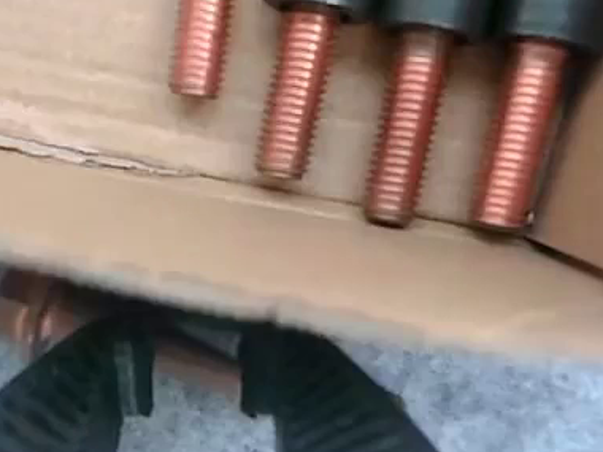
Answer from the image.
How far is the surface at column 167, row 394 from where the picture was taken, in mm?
141 mm.

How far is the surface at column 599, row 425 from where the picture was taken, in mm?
135 mm.

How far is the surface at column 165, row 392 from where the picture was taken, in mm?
141 mm.

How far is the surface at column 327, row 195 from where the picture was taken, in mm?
133 mm.

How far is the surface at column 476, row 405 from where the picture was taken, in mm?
136 mm.

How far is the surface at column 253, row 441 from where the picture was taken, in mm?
141 mm.

